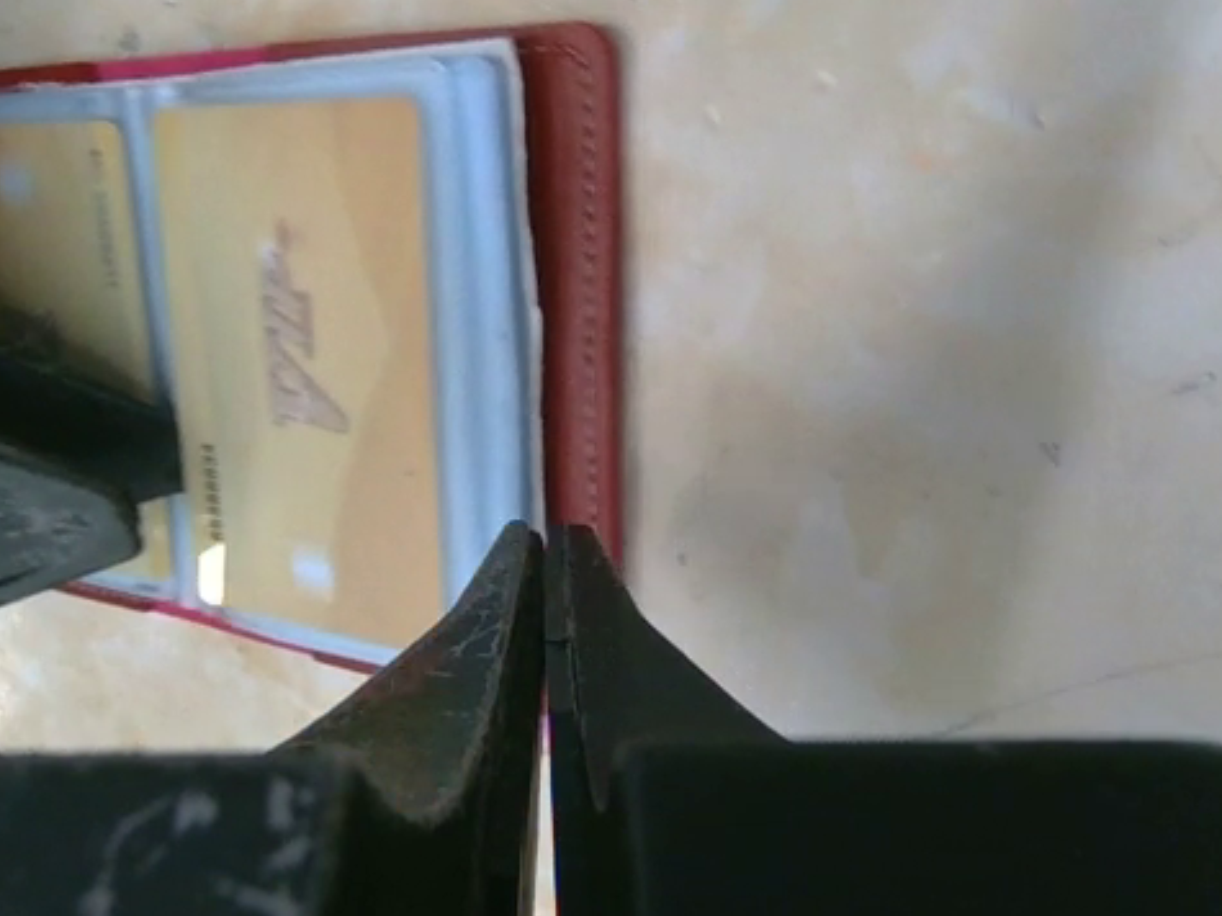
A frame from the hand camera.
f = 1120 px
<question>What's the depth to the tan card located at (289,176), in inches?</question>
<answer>Maybe 7 in.</answer>
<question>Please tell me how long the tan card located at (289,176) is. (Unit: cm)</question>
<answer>I'd put the tan card located at (289,176) at 9 cm.</answer>
